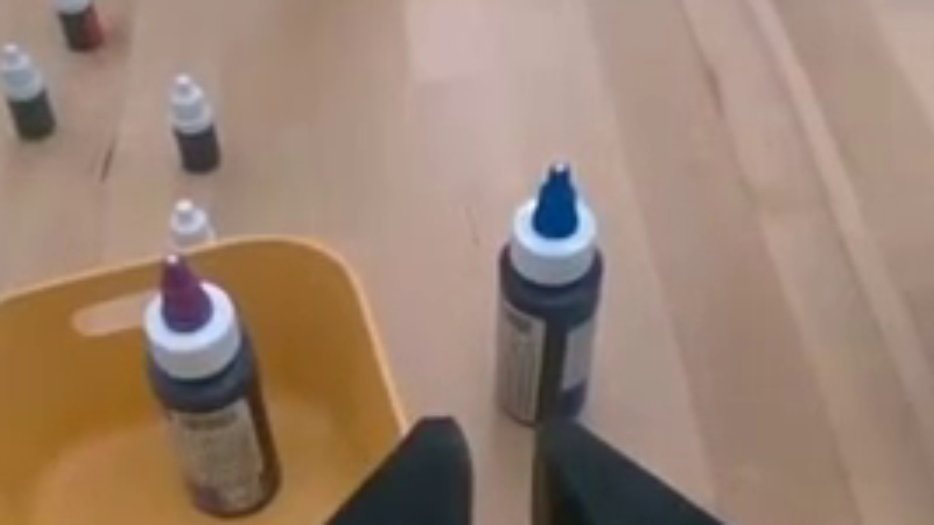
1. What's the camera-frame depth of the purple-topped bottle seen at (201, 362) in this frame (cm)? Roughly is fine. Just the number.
34
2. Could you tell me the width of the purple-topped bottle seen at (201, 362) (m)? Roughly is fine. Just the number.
0.03
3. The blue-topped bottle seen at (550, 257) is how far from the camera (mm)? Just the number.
362
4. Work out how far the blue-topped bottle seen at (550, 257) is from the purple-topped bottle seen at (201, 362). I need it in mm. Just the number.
114
